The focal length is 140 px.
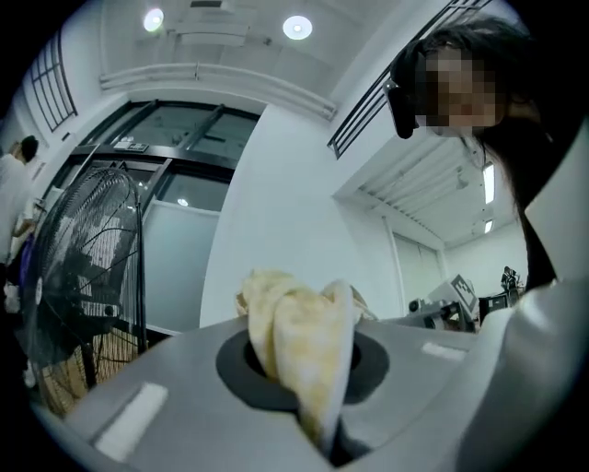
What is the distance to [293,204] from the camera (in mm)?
1388

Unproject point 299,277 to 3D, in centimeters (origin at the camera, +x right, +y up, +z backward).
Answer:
(1.8, -31.7, -113.8)

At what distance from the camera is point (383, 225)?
2.112 meters

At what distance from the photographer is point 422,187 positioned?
5.653ft

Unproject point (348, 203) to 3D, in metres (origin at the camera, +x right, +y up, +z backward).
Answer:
(0.705, 0.499, -1.826)

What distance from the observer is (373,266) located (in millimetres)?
1609

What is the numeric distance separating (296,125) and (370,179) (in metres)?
1.653

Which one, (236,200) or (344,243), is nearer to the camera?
(236,200)

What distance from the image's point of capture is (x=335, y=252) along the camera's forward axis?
140.5cm

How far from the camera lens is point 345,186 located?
1.564 meters

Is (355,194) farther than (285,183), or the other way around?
(355,194)

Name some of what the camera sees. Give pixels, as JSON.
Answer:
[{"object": "cloth", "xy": [303, 341]}]

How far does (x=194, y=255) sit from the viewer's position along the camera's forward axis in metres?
1.120

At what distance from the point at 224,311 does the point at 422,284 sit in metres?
3.881

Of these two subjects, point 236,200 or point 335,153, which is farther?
point 335,153

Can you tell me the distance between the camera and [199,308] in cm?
98.0

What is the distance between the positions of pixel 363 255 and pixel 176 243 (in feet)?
6.707

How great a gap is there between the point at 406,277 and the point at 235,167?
3.392 meters
